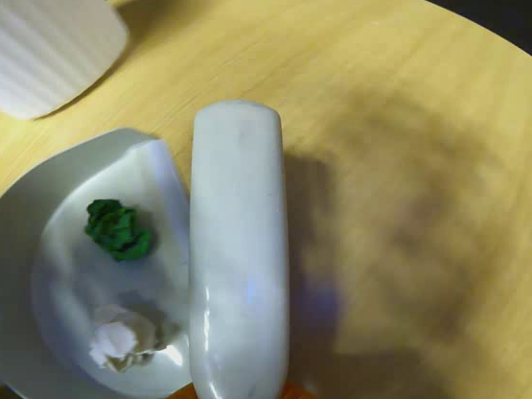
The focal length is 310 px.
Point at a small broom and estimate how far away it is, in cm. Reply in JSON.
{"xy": [237, 254], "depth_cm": 10.7}
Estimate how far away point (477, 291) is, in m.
0.165
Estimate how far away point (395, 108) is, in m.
0.196
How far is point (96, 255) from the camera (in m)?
0.226
